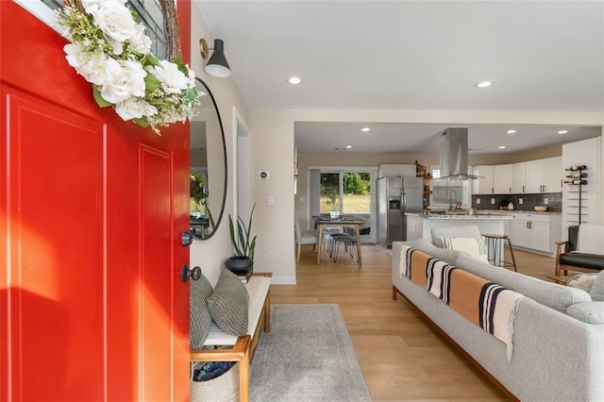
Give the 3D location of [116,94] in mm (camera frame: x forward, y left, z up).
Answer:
(577, 397, 227)

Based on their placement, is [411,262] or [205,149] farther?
[411,262]

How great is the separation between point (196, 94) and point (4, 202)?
0.52 m

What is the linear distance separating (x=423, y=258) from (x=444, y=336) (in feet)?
1.97

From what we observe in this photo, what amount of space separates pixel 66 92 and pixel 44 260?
0.34m

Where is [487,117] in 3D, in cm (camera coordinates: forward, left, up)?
(367, -252, 114)

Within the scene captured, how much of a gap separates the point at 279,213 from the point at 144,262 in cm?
278

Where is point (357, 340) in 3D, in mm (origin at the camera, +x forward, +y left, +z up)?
(2150, -440, -1110)

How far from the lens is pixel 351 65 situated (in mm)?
2404

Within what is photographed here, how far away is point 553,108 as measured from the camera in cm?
354

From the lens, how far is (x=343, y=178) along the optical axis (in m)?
7.16

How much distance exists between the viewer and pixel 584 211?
420 cm

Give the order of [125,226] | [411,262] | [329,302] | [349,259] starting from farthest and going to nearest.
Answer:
[349,259]
[329,302]
[411,262]
[125,226]

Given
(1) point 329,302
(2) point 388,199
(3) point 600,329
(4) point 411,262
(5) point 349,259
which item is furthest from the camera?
(2) point 388,199

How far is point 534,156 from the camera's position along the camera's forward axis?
6.29m

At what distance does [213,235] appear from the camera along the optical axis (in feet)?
6.42

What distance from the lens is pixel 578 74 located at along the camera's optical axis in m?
2.57

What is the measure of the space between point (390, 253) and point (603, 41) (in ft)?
13.9

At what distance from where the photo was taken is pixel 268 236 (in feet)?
11.7

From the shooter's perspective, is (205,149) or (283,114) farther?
(283,114)

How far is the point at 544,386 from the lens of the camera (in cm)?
117

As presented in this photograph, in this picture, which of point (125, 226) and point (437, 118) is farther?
point (437, 118)

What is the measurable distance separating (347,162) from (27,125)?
669cm
